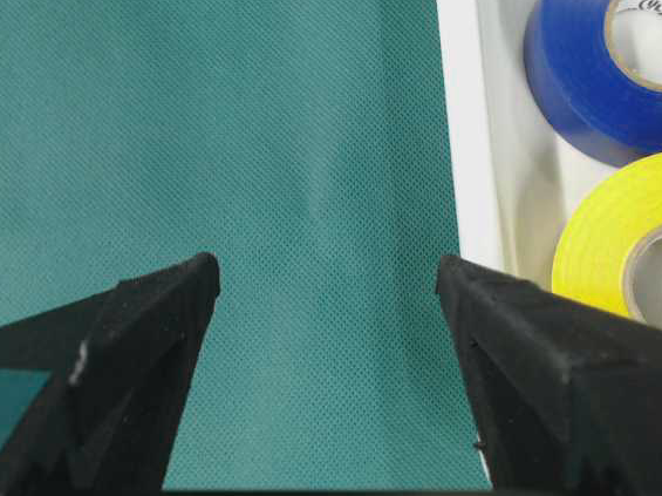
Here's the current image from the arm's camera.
Q1. please estimate depth for the surface at 655,335
Give it in mm. Format: JSON
A1. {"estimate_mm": 99}

Q2. So how far away from us is the surface at 469,434 in this picture, in mm? Format: JSON
A2. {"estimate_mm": 224}

Q3. What depth would a depth sensor at the camera report for the surface at 441,357, in mm? Format: JSON
A3. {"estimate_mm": 228}

